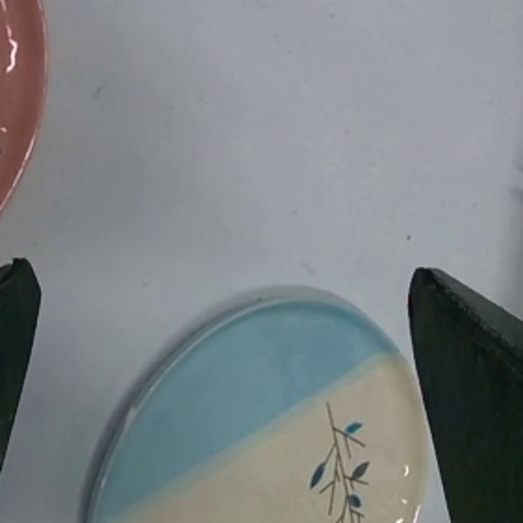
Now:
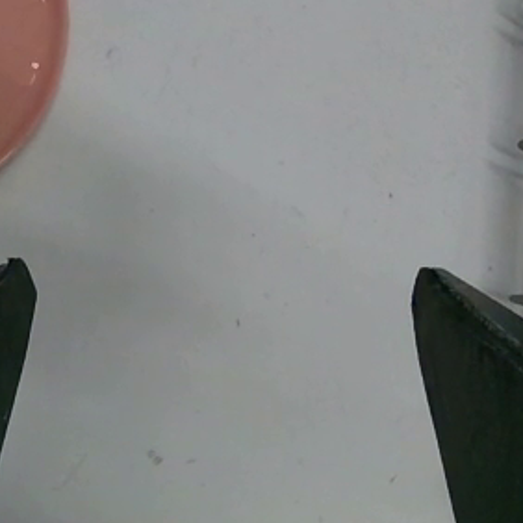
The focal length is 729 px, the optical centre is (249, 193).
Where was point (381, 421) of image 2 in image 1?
[378, 486]
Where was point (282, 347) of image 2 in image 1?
[282, 423]
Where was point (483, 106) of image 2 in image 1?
[514, 125]
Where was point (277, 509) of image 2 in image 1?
out of view
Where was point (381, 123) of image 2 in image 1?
[406, 154]
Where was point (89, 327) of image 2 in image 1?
[67, 431]
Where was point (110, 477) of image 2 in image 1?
out of view
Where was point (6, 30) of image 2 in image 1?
out of view
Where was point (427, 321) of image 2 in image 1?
on the gripper
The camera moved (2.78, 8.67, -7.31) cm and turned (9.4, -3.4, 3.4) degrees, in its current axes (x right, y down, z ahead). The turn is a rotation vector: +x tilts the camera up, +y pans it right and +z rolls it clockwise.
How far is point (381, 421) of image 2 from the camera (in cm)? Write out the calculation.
In image 1: (378, 486)
Lens distortion: small
With the camera's turn undone = (378, 486) rotated by (-9.4, 3.4, -3.4) degrees = (459, 631)
Parallax in y = 631 - 421 = 210 px
Pixels from centre = 631 - 193 = 438 px
Depth = (focal length · move down - pixels from centre · move ahead) / parallax = (729 · 8.67 - 438 · (-7.31)) / 210 = (6320.43 - (-3201.78)) / 210 = 9522.21 / 210 = 45.3 cm
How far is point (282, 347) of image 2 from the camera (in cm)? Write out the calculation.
In image 1: (282, 423)
Lens distortion: small
With the camera's turn undone = (282, 423) rotated by (-9.4, 3.4, -3.4) degrees = (348, 561)
Parallax in y = 561 - 347 = 214 px
Pixels from centre = 561 - 193 = 368 px
Depth = (focal length · move down - pixels from centre · move ahead) / parallax = (729 · 8.67 - 368 · (-7.31)) / 214 = (6320.43 - (-2690.08)) / 214 = 9010.51 / 214 = 42.1 cm
